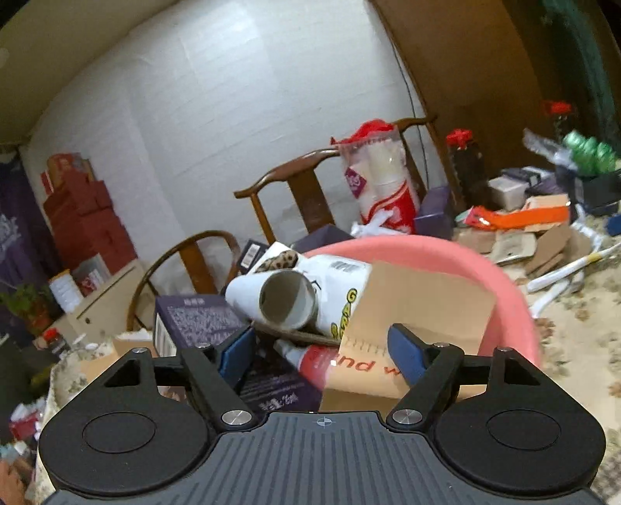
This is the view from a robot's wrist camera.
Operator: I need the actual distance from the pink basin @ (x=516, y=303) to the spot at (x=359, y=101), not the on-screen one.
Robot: 1.394m.
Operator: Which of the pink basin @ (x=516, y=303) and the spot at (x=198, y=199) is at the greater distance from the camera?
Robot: The spot at (x=198, y=199).
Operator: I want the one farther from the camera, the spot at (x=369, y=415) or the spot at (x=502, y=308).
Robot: The spot at (x=502, y=308).
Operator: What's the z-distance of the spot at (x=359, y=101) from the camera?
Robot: 1.274m.
